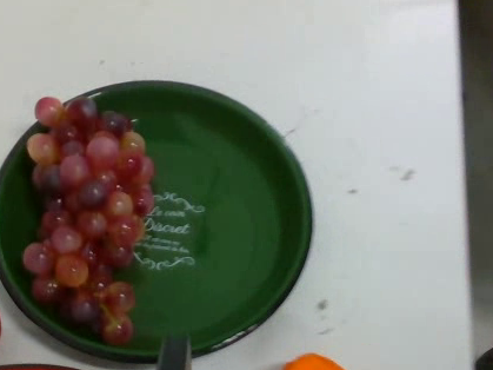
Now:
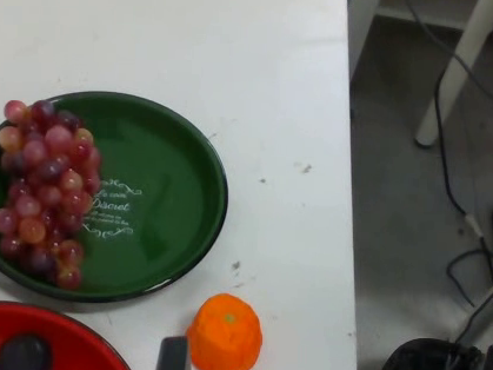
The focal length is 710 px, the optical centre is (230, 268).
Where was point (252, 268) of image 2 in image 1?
[342, 308]
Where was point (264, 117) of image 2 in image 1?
[352, 107]
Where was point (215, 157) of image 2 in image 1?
[295, 162]
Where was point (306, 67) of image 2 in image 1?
[403, 40]
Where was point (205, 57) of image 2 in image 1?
[278, 29]
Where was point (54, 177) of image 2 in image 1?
[98, 202]
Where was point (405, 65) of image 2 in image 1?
[487, 14]
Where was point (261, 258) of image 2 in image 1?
[354, 295]
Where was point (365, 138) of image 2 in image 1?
hidden
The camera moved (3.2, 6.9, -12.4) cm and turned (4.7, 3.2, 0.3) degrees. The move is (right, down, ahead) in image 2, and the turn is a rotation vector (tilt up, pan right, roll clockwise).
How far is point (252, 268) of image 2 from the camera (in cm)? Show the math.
In image 1: (342, 308)
Lens distortion: small
With the camera's turn undone = (342, 308) rotated by (-4.7, -3.2, -0.3) degrees = (303, 366)
Parallax in y = 366 − 268 = 98 px
Pixels from centre = 366 − 268 = 98 px
Depth = (focal length × move down − pixels from centre × move ahead) ÷ parallax = (710 × 6.9 − 98 × (-12.4)) ÷ 98 = (4899 − (-1215.2)) ÷ 98 = 6114.2 ÷ 98 = 62.4 cm
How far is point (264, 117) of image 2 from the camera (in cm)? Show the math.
In image 1: (352, 107)
Lens distortion: small
With the camera's turn undone = (352, 107) rotated by (-4.7, -3.2, -0.3) degrees = (309, 168)
Parallax in y = 168 − 117 = 51 px
Pixels from centre = 168 − 268 = -100 px
Depth = (focal length × move down − pixels from centre × move ahead) ÷ parallax = (710 × 6.9 − (-100) × (-12.4)) ÷ 51 = (4899 − 1240) ÷ 51 = 3659 ÷ 51 = 71.7 cm
